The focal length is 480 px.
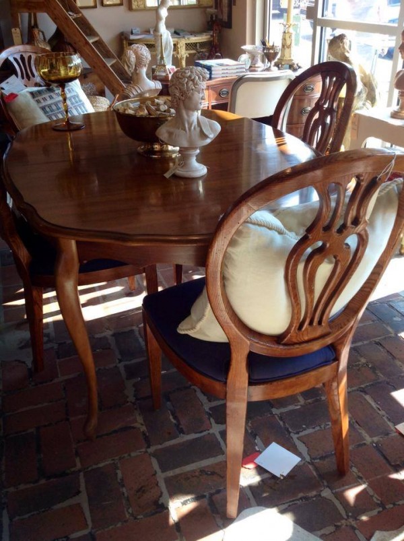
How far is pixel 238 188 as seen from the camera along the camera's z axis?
4.51 feet

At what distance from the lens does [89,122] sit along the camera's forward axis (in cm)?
215

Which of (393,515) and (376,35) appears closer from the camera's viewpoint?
(393,515)

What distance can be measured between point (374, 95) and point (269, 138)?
5.20ft

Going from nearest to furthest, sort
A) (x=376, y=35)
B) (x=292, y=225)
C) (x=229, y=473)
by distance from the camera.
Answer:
(x=292, y=225) → (x=229, y=473) → (x=376, y=35)

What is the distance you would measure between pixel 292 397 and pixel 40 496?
91cm

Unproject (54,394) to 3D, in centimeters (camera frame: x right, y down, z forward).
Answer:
(-56, 47, 180)

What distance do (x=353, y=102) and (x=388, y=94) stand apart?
59.2 inches

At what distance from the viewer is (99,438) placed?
1617 millimetres

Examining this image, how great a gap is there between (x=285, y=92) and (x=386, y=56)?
142 centimetres

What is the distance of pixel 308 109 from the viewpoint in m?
3.42

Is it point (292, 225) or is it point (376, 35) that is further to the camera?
point (376, 35)

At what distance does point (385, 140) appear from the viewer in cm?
251

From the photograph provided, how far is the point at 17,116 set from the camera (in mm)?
2451

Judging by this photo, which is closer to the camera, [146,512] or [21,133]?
[146,512]

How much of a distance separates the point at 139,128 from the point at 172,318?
0.65m

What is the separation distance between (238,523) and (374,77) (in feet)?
9.04

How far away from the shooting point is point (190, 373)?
4.06 ft

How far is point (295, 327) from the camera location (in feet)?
3.59

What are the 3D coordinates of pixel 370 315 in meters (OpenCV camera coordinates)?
(0.77, 0.21, 2.19)

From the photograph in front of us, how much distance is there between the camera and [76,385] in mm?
1840

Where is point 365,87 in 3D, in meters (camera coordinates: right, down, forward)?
(1.04, -1.16, 3.04)

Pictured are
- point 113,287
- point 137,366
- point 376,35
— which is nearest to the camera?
point 137,366
